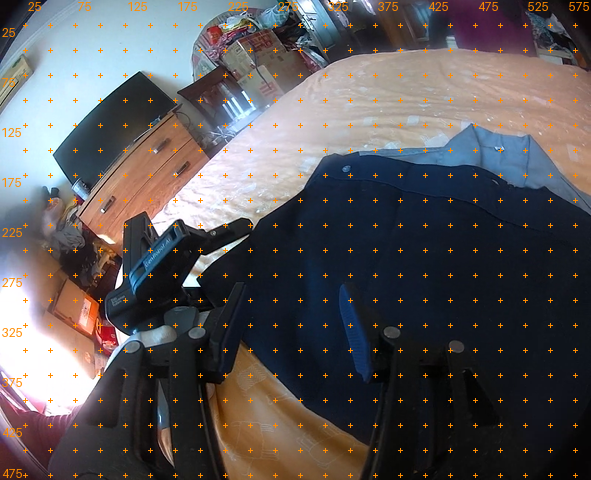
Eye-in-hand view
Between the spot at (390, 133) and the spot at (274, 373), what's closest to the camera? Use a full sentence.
Of the spot at (274, 373) and the spot at (390, 133), the one nearer the lens is the spot at (274, 373).

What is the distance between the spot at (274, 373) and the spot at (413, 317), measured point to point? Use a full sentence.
The spot at (274, 373) and the spot at (413, 317) are 13.3 centimetres apart.

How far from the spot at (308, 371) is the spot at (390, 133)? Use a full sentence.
The spot at (390, 133) and the spot at (308, 371) sit about 38.7 centimetres from each other.

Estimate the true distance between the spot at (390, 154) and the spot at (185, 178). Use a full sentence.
In the real scene, the spot at (390, 154) and the spot at (185, 178) are separated by 117.6 centimetres, point to point.

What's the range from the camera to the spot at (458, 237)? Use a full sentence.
In camera coordinates, the spot at (458, 237) has a depth of 17.4 centimetres.

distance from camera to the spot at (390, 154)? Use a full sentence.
In camera coordinates, the spot at (390, 154) has a depth of 30.0 centimetres.

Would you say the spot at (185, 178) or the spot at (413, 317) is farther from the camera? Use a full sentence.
In terms of distance to the camera, between the spot at (185, 178) and the spot at (413, 317) the larger belongs to the spot at (185, 178).

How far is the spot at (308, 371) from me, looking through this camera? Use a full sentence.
From where the picture was taken, the spot at (308, 371) is about 17.4 centimetres away.

